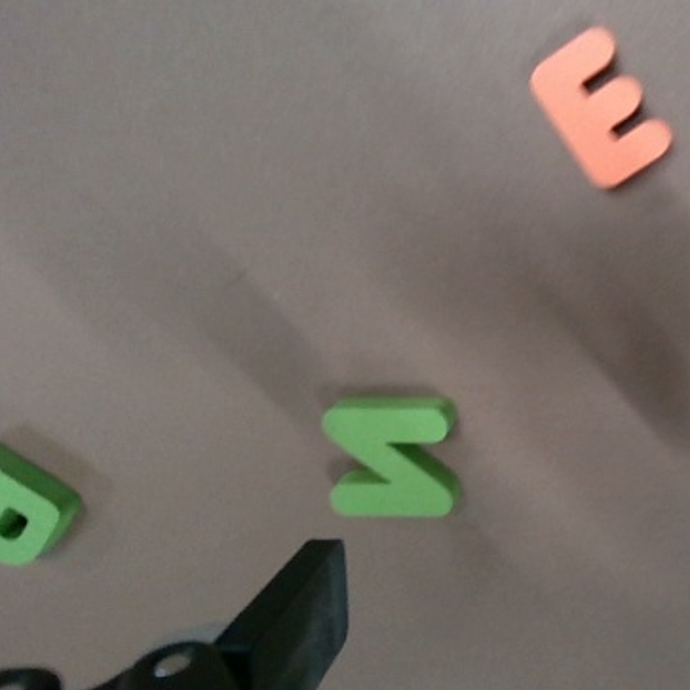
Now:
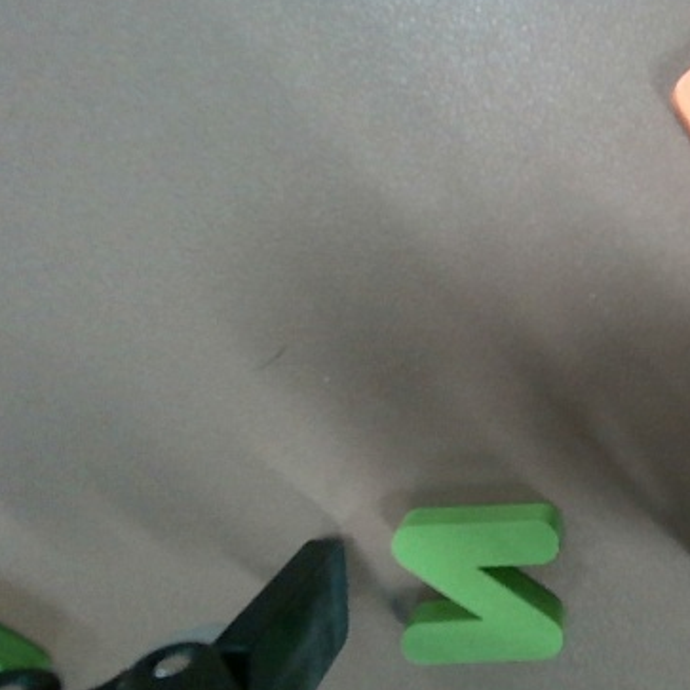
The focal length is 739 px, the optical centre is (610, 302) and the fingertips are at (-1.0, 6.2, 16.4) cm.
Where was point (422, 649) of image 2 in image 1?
[345, 503]
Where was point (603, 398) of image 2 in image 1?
[485, 318]
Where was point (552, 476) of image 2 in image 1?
[447, 377]
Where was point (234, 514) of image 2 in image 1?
[211, 395]
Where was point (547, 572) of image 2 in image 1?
[439, 447]
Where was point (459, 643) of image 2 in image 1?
[373, 500]
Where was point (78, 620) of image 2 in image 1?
[99, 469]
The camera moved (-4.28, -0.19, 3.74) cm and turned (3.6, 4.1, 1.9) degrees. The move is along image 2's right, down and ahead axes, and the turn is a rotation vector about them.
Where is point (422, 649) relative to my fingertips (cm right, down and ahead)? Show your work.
Same point in image 1: (345, 503)
Lens distortion: small
With the camera's turn undone = (345, 503) rotated by (-3.6, -4.1, -1.9) degrees = (286, 571)
Disparity in x = 286 − 422 = -136 px
Pixels from centre = 286 − 610 = -324 px
Depth = (focal length × move right − pixels from centre × move ahead) / disparity = (739 × (-4.28) − (-324) × 3.74) / (-136) = (-3162.92 − (-1211.76)) / (-136) = -1951.16 / (-136) = 14.3 cm
Right of the camera = (x − centre x) × depth / focal length = (422 − 610) × 14.3 / 739 = -3.6 cm
Down from the camera = (y − centre y) × depth / focal length = (649 − 302) × 14.3 / 739 = 6.7 cm
Offset = (right, down, depth) − fingertips = (-3.6, 6.7, 14.3) − (-1.0, 6.2, 16.4) = (-2.6, 0.5, -2.1) cm
Between the fingers? maybe
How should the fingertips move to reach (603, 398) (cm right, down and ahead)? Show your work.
Same point in image 1: (485, 318)
Lens distortion: small
With the camera's turn undone = (485, 318) rotated by (-3.6, -4.1, -1.9) degrees = (431, 370)
Disparity in x = 431 − 603 = -172 px
Pixels from centre = 431 − 610 = -179 px
Depth = (focal length × move right − pixels from centre × move ahead) / disparity = (739 × (-4.28) − (-179) × 3.74) / (-172) = (-3162.92 − (-669.46)) / (-172) = -2493.46 / (-172) = 14.5 cm
Right of the camera = (x − centre x) × depth / focal length = (603 − 610) × 14.5 / 739 = -0.1 cm
Down from the camera = (y − centre y) × depth / focal length = (398 − 302) × 14.5 / 739 = 1.9 cm
Offset = (right, down, depth) − fingertips = (-0.1, 1.9, 14.5) − (-1.0, 6.2, 16.4) = (0.9, -4.3, -1.9) cm
Between the fingers? no
